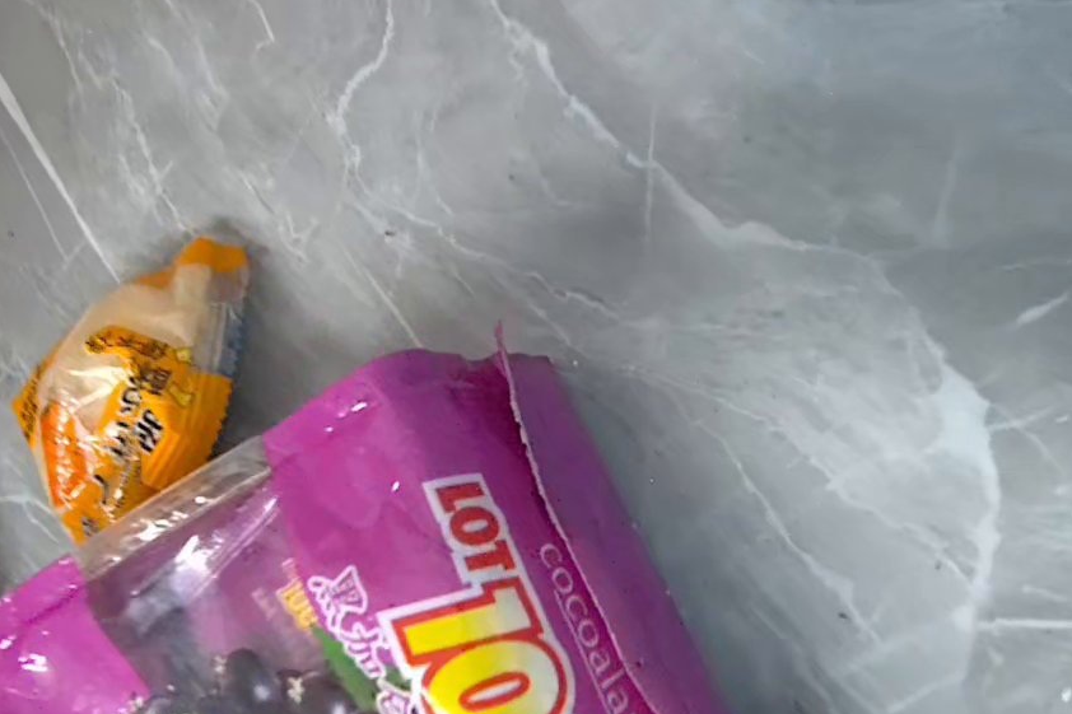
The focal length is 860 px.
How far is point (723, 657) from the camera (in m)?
0.203
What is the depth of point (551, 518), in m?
0.163
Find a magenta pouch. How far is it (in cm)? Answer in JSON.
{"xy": [354, 682], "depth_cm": 15.9}
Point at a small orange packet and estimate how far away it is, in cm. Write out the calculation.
Location: (125, 401)
Edge pixels: (34, 456), (241, 324)
Size in the image = √((241 − 34)² + (456 − 324)²) = 246 px
Physical size ≈ 6.8 cm
Depth = focal length × physical size ÷ size in the image = 860 × 6.8 ÷ 246 = 23.8 cm
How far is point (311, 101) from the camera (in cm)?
24.6
